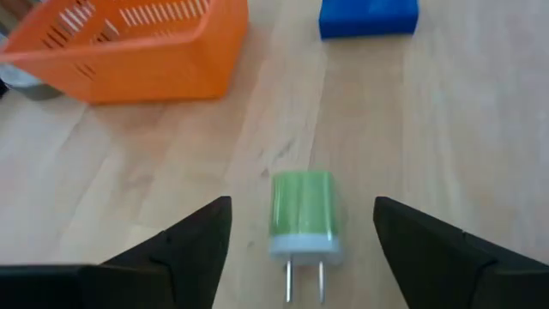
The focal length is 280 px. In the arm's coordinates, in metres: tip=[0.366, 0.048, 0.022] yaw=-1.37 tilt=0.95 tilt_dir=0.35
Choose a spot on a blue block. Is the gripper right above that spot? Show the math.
Blue block: pixel (352, 17)
Spot straight below the gripper: (302, 207)
Gap right in the image ≈ 0.039 m
Gap up in the image ≈ 0.131 m
Image right, in the arm's axes = (cos(yaw), sin(yaw)) = (cos(-1.37), sin(-1.37)) = (0.199, -0.980)
Image up, in the arm's axes = (-sin(yaw), cos(yaw)) = (0.980, 0.199)
Move = gap right × image right + gap up × image up = 0.039 × (0.199, -0.980) + 0.131 × (0.980, 0.199) = (0.136, -0.012) m
Target = tip + move = (0.366, 0.048) + (0.136, -0.012) = (0.502, 0.036) m
Distance to move = √(0.136² + (-0.012)²) = 0.137 m
Lined up (within 0.02 m)? 0.137 ≥ 0.02, so no
